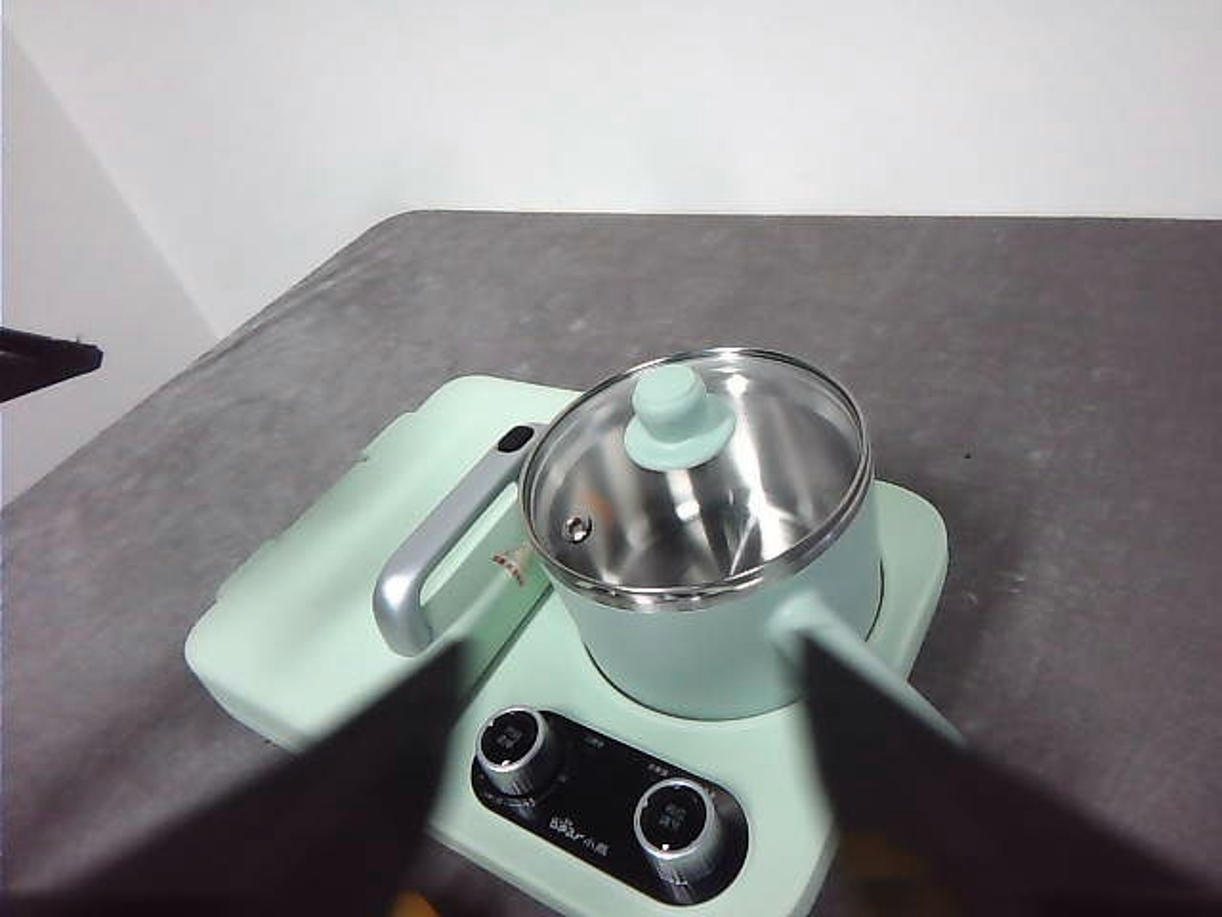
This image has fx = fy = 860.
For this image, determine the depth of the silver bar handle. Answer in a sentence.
It's about 16.0 inches away.
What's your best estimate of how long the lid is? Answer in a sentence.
My estimate is 6.0 inches.
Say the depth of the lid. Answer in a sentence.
The camera is 14.6 inches from the lid.
